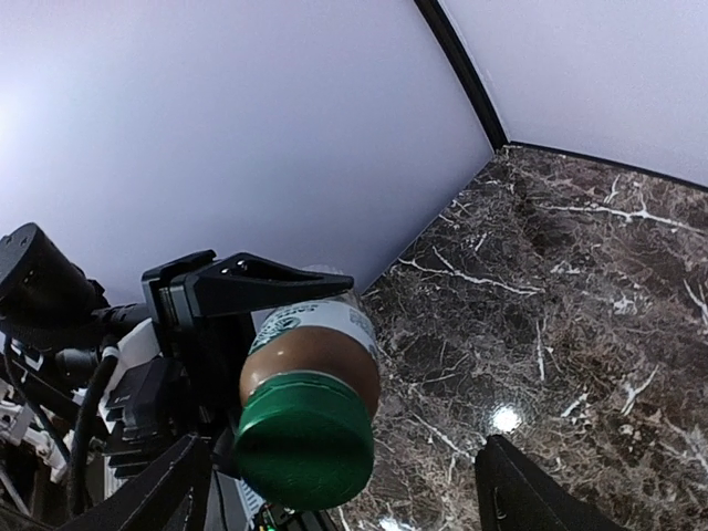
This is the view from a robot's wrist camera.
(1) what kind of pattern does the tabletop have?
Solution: it has a dark brown marble look with white veins running through it.
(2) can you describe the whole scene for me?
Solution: a black robotic gripper on the left holds a brownish bottle with a green cap and a white label, with the cap facing the camera. behind it is a glossy dark marble-patterned surface with pale plain walls around it. cables and other bits of equipment show at the lower left, and two dark gripper fingers poke in at the bottom.
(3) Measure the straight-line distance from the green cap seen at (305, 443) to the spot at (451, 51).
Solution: about 756mm
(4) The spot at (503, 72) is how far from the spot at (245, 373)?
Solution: about 720mm
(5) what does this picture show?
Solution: a black robot gripper is holding a brownish bottle with a green lid near a shiny marbled surface.
